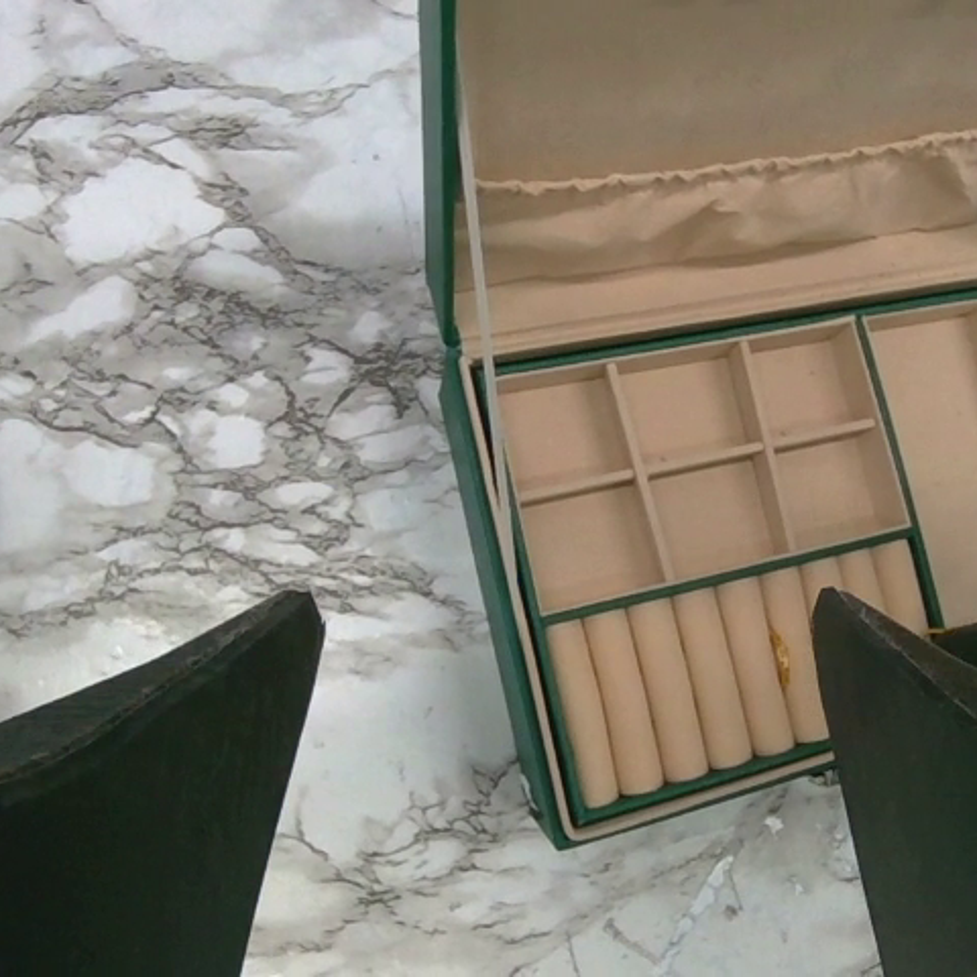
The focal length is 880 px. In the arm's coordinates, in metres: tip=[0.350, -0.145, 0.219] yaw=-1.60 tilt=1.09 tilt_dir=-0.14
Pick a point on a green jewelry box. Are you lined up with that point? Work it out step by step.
Green jewelry box: at (768, 167)
Going straight down, the gripper lands at: (470, 649)
Gap right in the picture ≈ 0.082 m
Gap up in the picture ≈ 0.149 m
Picture right, in the arm's axes = (cos(yaw), sin(yaw)) = (cos(-1.60), sin(-1.60)) = (-0.029, -1.000)
Picture up, in the arm's axes = (-sin(yaw), cos(yaw)) = (1.000, -0.029)
Move = gap right × picture right + gap up × picture up = 0.082 × (-0.029, -1.000) + 0.149 × (1.000, -0.029) = (0.147, -0.086) m
Target = tip + move = (0.350, -0.145) + (0.147, -0.086) = (0.497, -0.231) m
Length of the move = √(0.147² + (-0.086)²) = 0.170 m
Lined up (within 0.02 m)? 0.170 ≥ 0.02, so no
